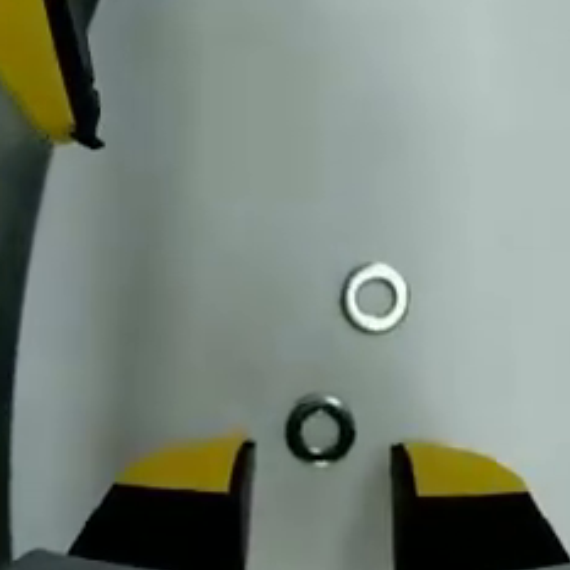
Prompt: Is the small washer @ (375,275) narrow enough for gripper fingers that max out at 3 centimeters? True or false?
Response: true

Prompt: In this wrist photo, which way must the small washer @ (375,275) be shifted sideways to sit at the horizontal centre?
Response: left

